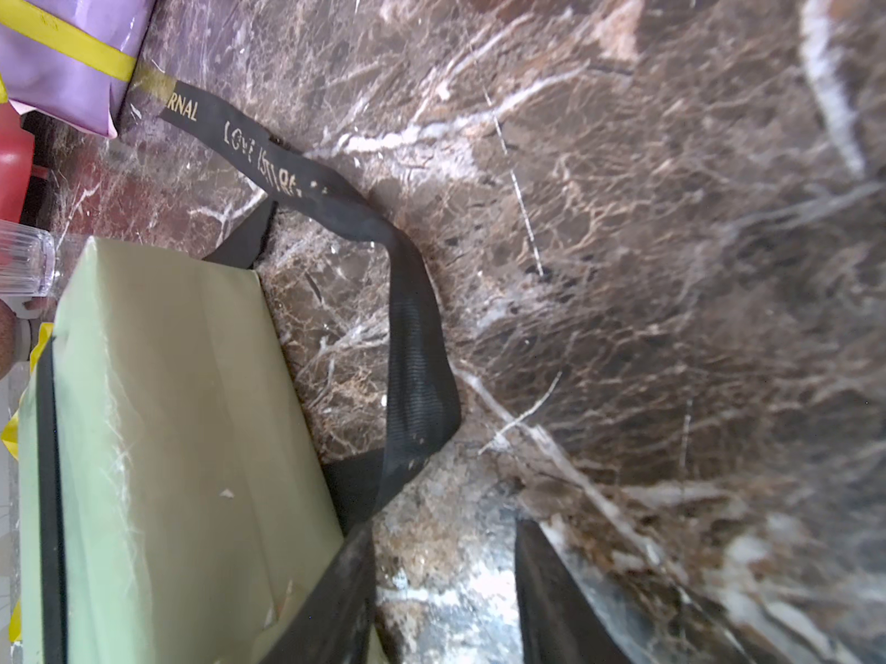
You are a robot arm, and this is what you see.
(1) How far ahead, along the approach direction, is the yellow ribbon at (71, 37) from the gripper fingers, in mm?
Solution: 237 mm
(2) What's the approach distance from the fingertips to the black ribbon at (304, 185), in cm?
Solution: 10.6 cm
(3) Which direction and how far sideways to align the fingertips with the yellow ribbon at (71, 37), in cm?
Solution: 25.1 cm left
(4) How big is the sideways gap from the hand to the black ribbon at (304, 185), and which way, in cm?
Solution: 6.2 cm left
